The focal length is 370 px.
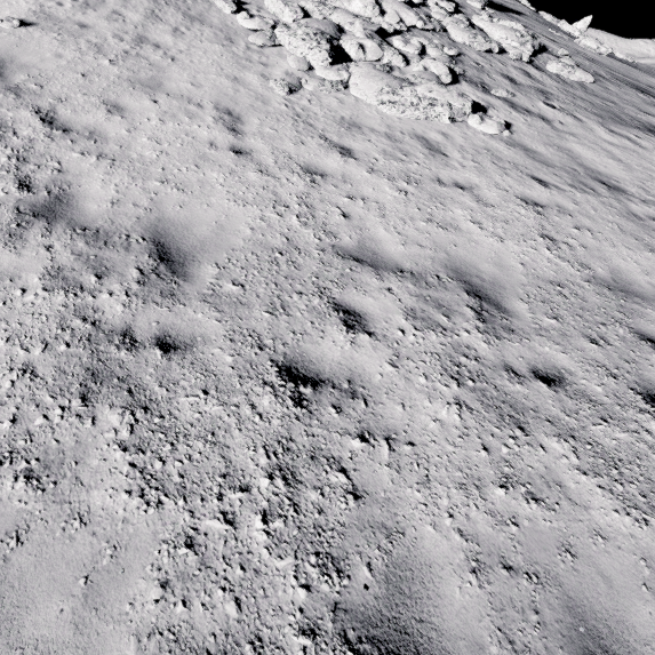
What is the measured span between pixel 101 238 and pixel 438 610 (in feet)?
17.1

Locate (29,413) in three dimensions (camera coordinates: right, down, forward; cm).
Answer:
(-250, 72, 316)

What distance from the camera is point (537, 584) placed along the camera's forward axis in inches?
107

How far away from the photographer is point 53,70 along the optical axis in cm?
713

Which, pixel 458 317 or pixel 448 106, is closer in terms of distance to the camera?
pixel 458 317

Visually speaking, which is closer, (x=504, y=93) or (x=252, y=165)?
(x=252, y=165)

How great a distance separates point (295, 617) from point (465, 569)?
1.30 meters

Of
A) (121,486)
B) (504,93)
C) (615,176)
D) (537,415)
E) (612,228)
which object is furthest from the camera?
(504,93)

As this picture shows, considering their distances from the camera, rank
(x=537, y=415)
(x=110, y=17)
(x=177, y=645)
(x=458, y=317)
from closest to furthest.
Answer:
(x=177, y=645)
(x=537, y=415)
(x=458, y=317)
(x=110, y=17)

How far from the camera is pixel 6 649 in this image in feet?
7.26

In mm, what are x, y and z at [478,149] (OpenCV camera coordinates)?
(3317, -3908, 7936)

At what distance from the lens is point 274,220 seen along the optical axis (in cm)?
546

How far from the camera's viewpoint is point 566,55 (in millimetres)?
16161

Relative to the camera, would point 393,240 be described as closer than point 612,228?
Yes

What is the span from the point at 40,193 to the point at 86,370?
312cm

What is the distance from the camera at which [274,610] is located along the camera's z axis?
247 centimetres

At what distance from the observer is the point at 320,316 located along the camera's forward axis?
4350 millimetres

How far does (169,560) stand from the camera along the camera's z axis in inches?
102

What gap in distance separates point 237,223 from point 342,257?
1588mm

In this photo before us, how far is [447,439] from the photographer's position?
11.4ft

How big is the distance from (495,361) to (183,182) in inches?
201

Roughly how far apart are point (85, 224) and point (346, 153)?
4.56 m

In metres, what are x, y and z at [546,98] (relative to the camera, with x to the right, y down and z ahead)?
(6.92, -7.20, 11.33)
